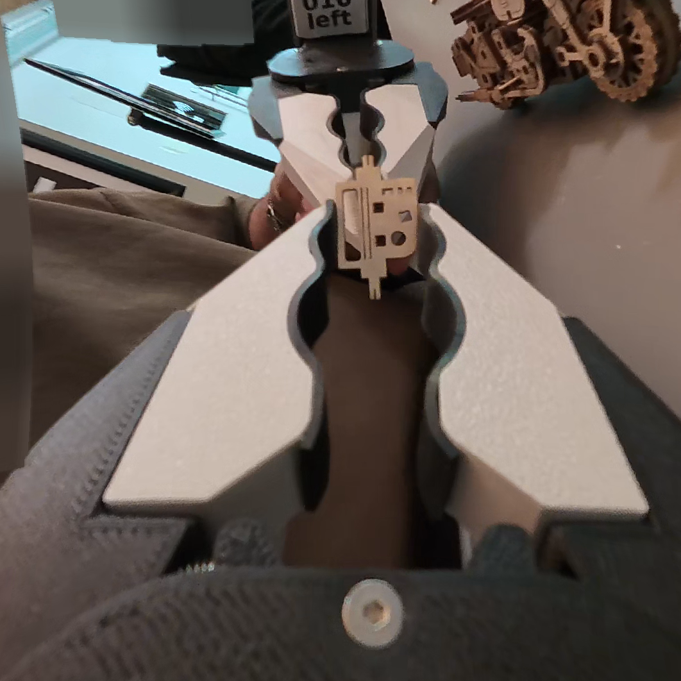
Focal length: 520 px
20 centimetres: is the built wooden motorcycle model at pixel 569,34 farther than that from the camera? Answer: no
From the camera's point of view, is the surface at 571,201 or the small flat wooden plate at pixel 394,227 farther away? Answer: the surface at 571,201
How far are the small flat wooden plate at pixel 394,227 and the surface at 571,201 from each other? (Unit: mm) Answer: 71 millimetres
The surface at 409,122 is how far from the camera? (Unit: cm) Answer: 19.0 centimetres
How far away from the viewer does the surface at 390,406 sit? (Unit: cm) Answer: 24.9 centimetres
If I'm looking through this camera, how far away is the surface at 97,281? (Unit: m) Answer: 0.328 metres
